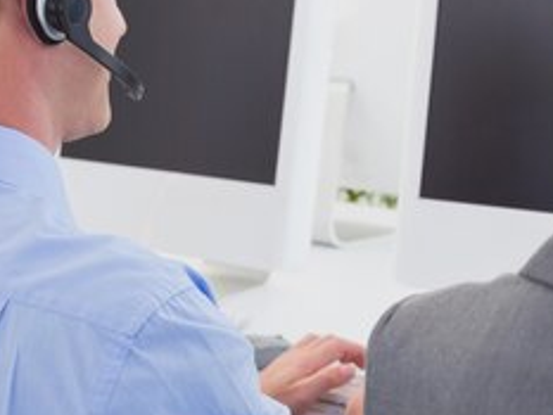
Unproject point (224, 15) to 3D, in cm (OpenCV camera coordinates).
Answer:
(-7, -28, 196)

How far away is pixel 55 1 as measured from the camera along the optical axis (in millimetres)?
1140

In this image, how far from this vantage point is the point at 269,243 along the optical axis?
6.30ft

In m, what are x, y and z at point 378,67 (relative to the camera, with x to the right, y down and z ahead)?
(0.17, -0.23, 2.20)

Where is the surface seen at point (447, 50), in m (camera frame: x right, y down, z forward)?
(0.22, -0.20, 1.72)

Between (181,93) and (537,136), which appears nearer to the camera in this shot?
(537,136)

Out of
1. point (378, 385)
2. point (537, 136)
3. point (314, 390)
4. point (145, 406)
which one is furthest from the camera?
point (537, 136)

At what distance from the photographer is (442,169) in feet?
5.74

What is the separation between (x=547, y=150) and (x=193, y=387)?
820 millimetres

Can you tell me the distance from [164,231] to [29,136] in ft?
2.90

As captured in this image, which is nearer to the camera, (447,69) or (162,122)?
(447,69)

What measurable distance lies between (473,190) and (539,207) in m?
0.10

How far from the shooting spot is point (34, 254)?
3.26 ft

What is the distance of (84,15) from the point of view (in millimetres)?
1154

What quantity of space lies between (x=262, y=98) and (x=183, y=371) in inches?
39.9

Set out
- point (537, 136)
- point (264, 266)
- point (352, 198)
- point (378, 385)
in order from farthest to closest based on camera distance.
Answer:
point (352, 198) > point (264, 266) > point (537, 136) > point (378, 385)

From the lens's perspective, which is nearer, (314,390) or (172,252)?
(314,390)

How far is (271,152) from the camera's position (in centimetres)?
191

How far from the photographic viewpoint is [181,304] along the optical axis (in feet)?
3.13

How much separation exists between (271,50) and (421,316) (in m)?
1.16

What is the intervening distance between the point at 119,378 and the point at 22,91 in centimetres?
35

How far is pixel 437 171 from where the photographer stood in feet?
5.76

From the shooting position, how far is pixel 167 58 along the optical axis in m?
2.03
